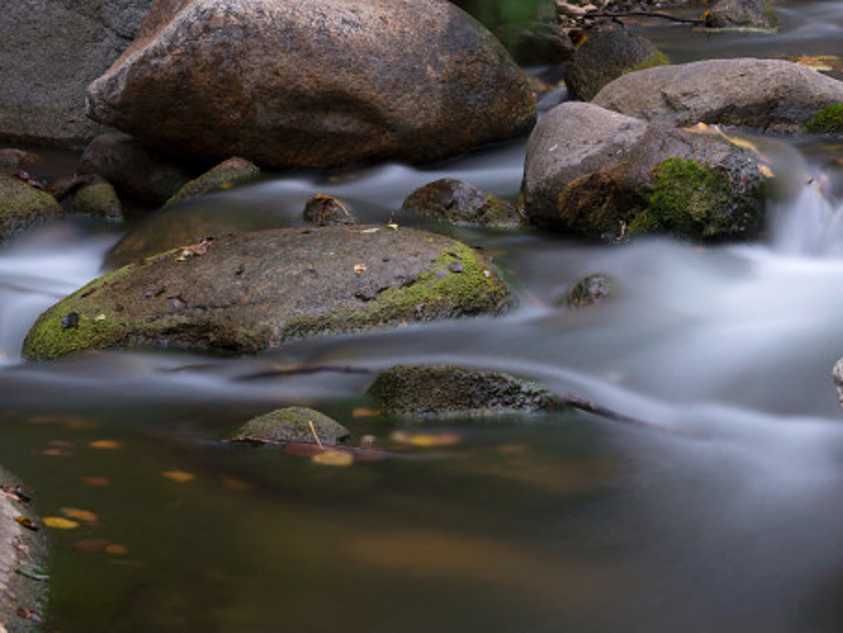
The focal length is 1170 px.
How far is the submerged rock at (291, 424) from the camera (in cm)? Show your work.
Edge pixels: (237, 430), (349, 436)
Actual span ≈ 33.9 cm
Apparent span = √((349 - 237)² + (436 - 430)²) = 112 px
Depth = focal length × actual span / apparent span = 1170 × 33.9 / 112 = 354.1 cm
